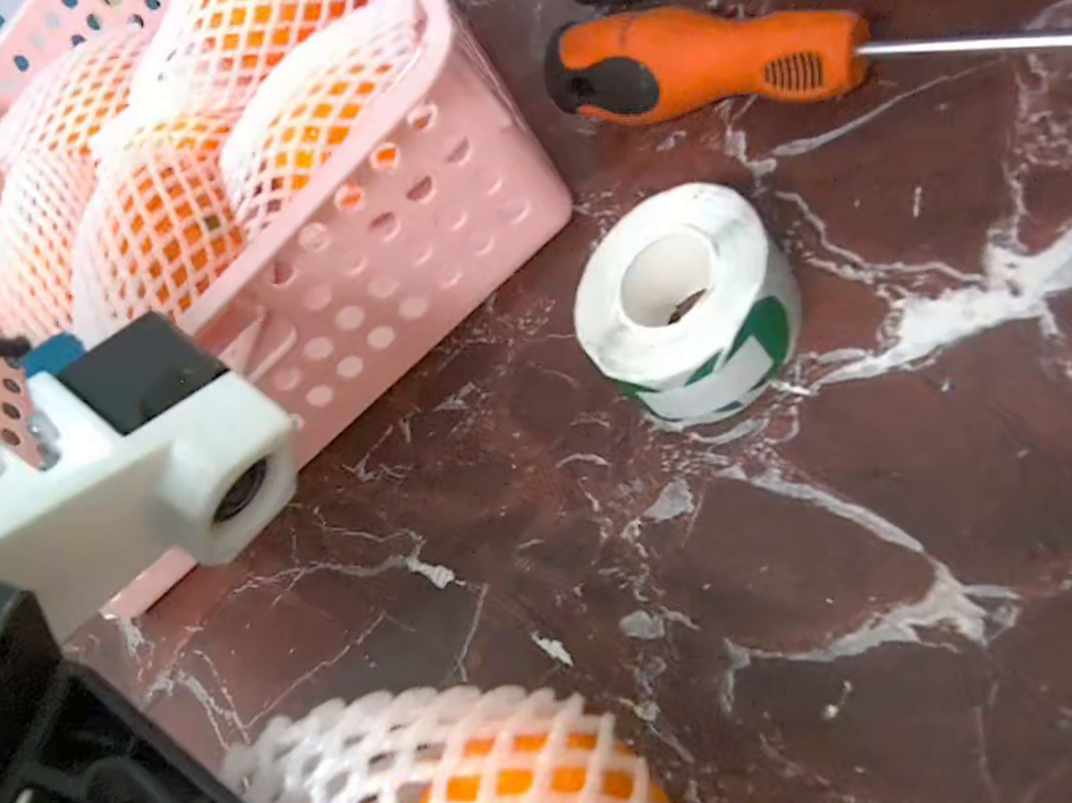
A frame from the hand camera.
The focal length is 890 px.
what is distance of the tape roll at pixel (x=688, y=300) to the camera 0.233 metres.
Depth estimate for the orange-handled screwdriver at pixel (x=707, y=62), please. 0.257 metres.
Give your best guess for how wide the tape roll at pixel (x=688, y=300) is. 0.051 metres.
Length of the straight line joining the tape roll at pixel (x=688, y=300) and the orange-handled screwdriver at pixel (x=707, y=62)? 0.073 metres.
